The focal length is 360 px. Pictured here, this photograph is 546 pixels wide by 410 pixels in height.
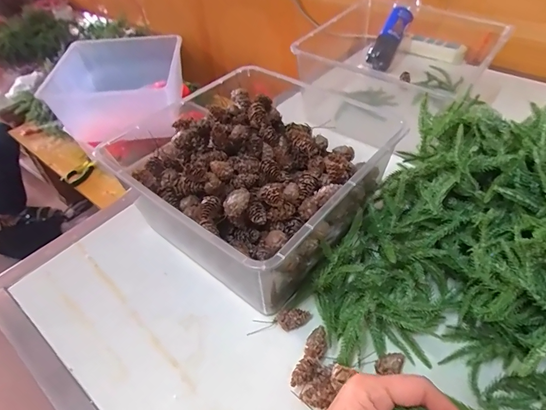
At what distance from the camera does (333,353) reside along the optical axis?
0.399 m

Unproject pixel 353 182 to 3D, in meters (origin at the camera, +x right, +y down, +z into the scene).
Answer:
(0.088, -0.024, 0.386)

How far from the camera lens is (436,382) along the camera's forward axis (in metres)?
0.374

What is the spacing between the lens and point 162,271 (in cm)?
49.5

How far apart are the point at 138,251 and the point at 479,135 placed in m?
0.475

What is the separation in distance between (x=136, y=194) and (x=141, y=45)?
67.6 cm

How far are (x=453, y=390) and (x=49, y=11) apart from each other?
228.9 centimetres

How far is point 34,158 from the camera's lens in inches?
53.97

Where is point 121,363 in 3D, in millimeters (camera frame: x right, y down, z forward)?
(-171, 178, 400)

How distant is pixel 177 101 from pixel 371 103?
1.837 feet

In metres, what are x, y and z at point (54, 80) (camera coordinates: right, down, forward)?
(-0.551, -0.314, 0.898)

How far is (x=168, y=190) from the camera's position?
453 mm

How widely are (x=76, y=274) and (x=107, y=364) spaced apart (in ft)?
0.484

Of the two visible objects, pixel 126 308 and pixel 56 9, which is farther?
pixel 56 9

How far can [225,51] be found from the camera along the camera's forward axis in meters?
1.512

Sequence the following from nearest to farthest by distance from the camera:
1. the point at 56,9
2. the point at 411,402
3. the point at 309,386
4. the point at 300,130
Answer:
the point at 411,402 → the point at 309,386 → the point at 300,130 → the point at 56,9

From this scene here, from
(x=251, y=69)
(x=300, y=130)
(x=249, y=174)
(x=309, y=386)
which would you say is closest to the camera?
(x=309, y=386)

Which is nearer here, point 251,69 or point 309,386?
point 309,386

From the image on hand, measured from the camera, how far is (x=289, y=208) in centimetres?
43.4

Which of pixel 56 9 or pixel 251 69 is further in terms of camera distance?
pixel 56 9

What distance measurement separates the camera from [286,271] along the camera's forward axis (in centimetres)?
40.2

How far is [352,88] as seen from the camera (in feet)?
2.594

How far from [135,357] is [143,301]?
0.076 metres
